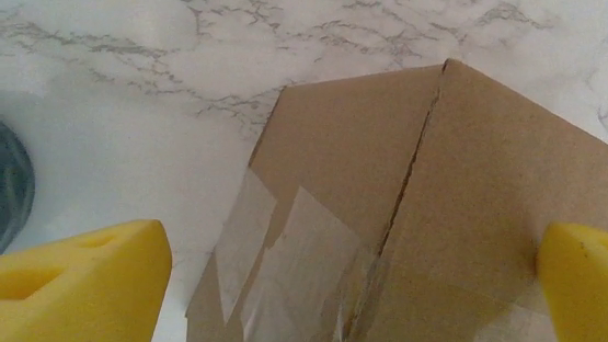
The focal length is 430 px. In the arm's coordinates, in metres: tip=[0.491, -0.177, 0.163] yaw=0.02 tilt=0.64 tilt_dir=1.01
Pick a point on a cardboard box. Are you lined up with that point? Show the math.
Cardboard box: at (400, 196)
Spot straight below the gripper: (353, 245)
Offset right in the image ≈ 0.005 m
Offset up in the image ≈ 0.013 m
Image right, in the arm's axes = (cos(yaw), sin(yaw)) = (cos(0.02), sin(0.02)) = (1.000, 0.020)
Image up, in the arm's axes = (-sin(yaw), cos(yaw)) = (-0.020, 1.000)
Move = offset right * image right + offset up * image up = 0.005 * (1.000, 0.020) + 0.013 * (-0.020, 1.000) = (0.005, 0.013) m
New position = tip + move = (0.491, -0.177) + (0.005, 0.013) = (0.496, -0.164) m
Distance to move = sqrt(0.005^2 + 0.013^2) = 0.014 m
Lined up (within 0.02 m)? 0.014 < 0.02, so yes
